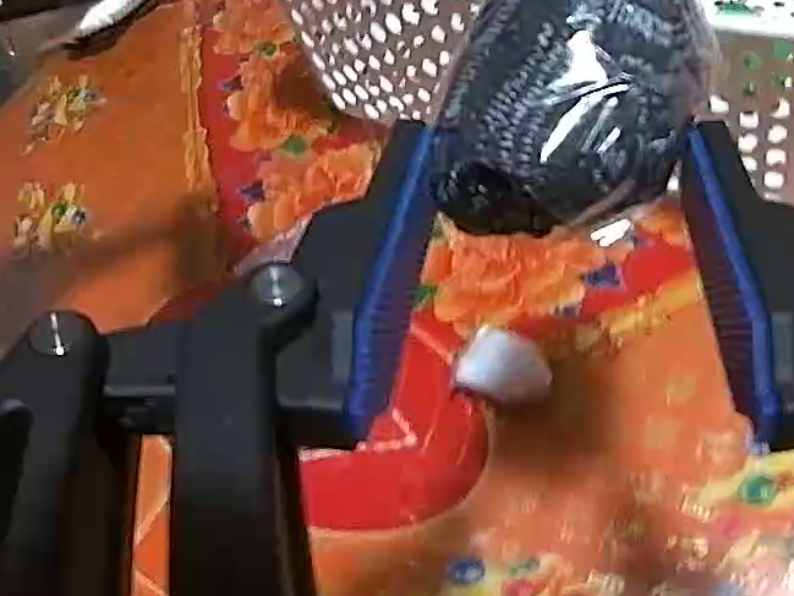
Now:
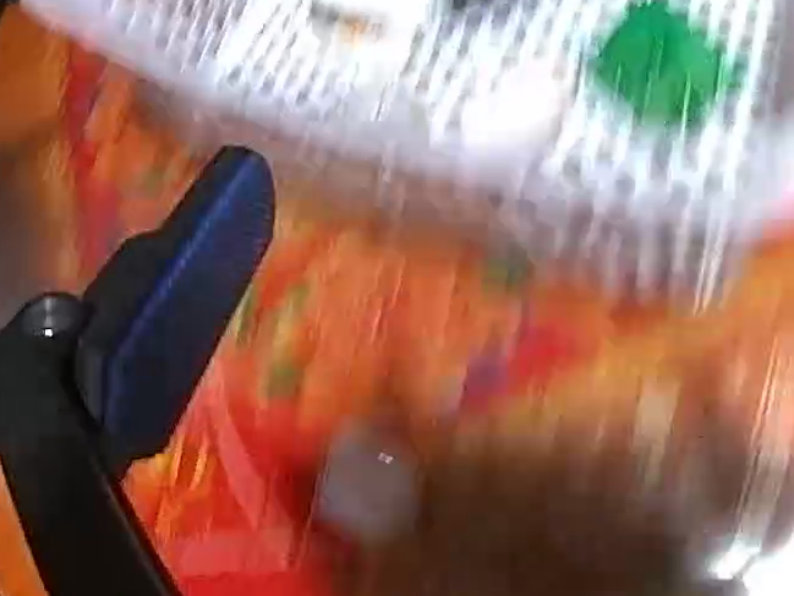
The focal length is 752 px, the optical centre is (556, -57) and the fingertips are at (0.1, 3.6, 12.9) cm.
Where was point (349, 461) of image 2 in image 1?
[483, 360]
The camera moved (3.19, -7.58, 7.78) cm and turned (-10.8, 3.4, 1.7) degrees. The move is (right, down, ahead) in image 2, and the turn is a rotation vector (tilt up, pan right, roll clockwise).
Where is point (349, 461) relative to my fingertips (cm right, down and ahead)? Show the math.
In image 1: (483, 360)
Lens distortion: too large to triangulate
Estimated depth ≈ 22.3 cm
Right of the camera ≈ -7.7 cm
Down from the camera ≈ 19.3 cm
Offset = (right, down, depth) - fingertips = (-7.7, 19.3, 22.3) - (0.1, 3.6, 12.9) = (-7.8, 15.7, 9.4) cm
Between the fingers? no
